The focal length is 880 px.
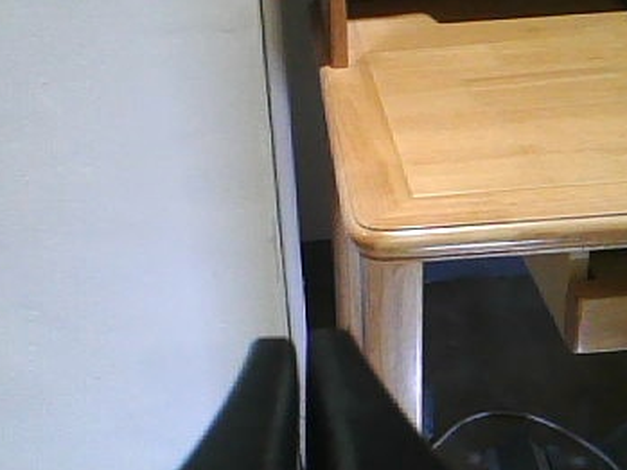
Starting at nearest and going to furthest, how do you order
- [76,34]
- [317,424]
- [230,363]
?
[317,424]
[76,34]
[230,363]

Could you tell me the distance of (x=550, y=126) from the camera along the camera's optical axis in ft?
2.185

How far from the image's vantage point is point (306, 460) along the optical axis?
4.20 inches

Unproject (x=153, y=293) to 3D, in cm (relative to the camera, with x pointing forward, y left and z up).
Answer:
(90.3, 16.1, -5.9)

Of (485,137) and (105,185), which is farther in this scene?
(105,185)

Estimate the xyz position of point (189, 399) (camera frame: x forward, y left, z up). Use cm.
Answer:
(97.1, 13.3, -17.6)

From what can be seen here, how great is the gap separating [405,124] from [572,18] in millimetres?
298

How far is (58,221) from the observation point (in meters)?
0.856

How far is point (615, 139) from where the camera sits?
64.2 centimetres

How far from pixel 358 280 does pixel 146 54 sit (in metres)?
0.319

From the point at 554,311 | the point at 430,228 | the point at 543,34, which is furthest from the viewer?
the point at 543,34

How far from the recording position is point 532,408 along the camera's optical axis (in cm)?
145.7

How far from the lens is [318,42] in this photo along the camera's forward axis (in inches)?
32.71

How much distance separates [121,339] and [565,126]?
50.5cm

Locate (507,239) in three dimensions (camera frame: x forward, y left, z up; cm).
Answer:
(55.3, -12.0, -0.3)

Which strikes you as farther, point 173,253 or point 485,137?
point 173,253

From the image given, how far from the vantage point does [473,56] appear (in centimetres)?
80.2

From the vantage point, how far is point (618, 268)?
601mm

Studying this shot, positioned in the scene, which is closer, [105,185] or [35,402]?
[105,185]

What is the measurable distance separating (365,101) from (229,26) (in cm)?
14.2

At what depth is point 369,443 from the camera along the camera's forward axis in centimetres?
9.0

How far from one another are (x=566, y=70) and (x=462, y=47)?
111mm

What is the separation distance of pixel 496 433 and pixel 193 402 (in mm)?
619
